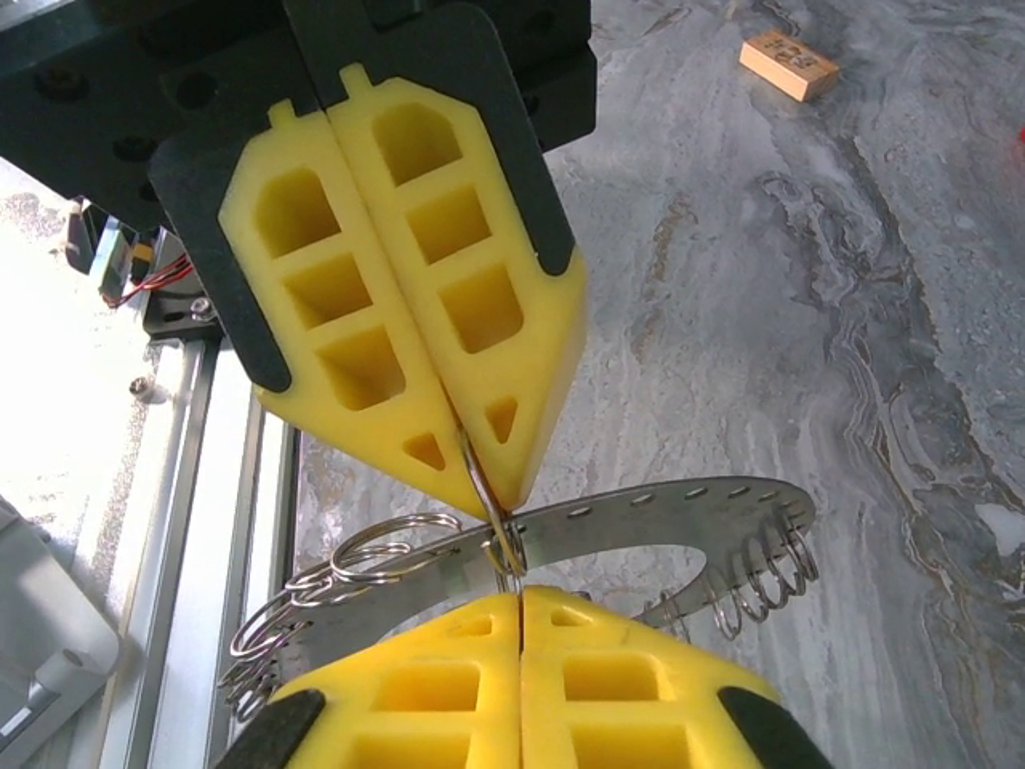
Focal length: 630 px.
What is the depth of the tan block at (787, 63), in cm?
43.1
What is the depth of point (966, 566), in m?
0.244
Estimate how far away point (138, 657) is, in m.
0.246
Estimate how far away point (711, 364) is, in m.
0.303
